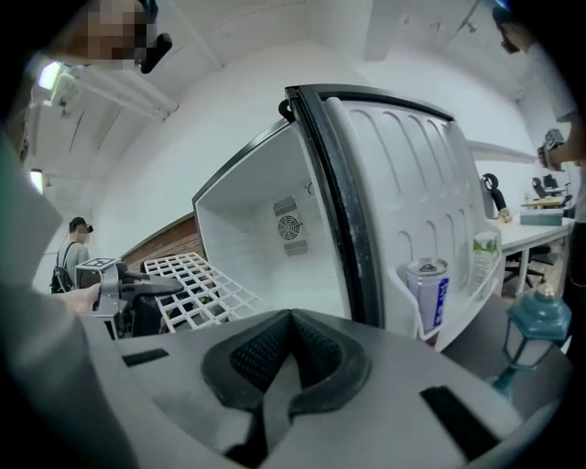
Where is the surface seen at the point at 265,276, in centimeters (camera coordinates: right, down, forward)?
(-10.7, 15.0, 54.1)

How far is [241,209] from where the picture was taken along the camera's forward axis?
0.51 metres

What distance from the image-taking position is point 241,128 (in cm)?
85.1

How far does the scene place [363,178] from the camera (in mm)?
134

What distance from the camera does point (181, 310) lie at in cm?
16.0

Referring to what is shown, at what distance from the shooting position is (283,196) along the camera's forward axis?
0.46 metres

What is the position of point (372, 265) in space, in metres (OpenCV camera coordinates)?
(0.087, 0.029, 0.139)

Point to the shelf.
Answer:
(196, 285)

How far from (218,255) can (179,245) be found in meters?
1.15

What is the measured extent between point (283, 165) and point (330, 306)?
39.1 centimetres

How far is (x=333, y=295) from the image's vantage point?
0.40 m

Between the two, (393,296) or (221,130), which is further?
(221,130)

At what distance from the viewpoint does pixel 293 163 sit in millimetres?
295

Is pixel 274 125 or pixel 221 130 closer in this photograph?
pixel 274 125

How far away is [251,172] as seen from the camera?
293mm

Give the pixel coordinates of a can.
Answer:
(428, 293)

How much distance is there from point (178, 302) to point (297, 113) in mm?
322

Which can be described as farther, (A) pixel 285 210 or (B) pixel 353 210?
(A) pixel 285 210

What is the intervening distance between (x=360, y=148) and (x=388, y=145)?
6.3 centimetres
